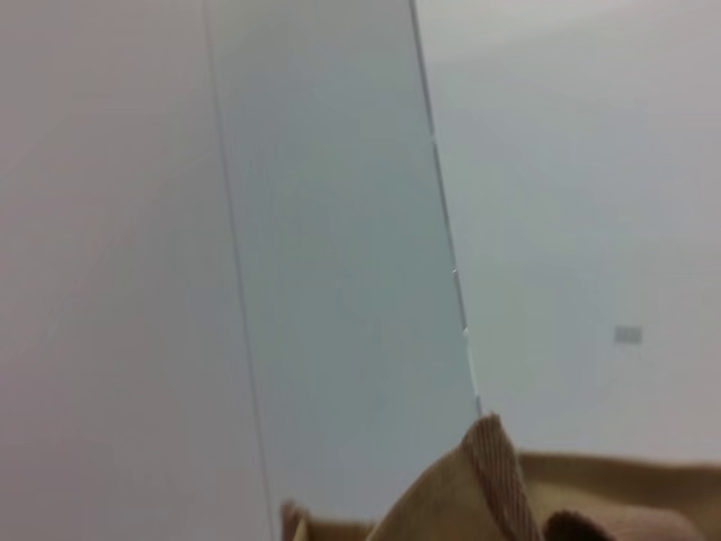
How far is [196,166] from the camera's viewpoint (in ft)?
1.981

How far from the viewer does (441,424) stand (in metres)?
0.864

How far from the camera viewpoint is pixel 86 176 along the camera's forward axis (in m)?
0.510

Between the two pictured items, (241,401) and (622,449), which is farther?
(622,449)

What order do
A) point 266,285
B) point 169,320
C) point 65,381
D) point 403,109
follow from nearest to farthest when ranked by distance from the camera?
point 65,381
point 169,320
point 266,285
point 403,109

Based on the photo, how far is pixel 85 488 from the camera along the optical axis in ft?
1.530

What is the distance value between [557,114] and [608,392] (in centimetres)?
36.2

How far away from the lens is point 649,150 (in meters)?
0.844

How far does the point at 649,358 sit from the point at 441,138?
0.400m

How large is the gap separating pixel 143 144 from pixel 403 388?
417 millimetres

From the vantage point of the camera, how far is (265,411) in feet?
2.030

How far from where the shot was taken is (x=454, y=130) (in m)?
0.963

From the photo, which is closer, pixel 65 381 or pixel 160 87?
pixel 65 381

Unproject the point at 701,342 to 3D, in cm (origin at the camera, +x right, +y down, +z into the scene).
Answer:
(40.9, 8.0, 81.5)

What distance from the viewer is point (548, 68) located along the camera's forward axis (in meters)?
0.903

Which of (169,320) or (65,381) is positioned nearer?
(65,381)

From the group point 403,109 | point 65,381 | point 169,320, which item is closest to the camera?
point 65,381

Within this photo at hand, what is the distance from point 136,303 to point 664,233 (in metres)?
0.626

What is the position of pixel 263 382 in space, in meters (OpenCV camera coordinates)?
(-0.081, 0.099, 0.623)

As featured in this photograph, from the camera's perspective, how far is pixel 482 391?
94.1cm

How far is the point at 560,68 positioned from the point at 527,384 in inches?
16.37

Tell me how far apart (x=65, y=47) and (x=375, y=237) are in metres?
0.405

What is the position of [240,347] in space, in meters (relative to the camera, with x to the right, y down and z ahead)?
(-0.100, 0.066, 0.608)
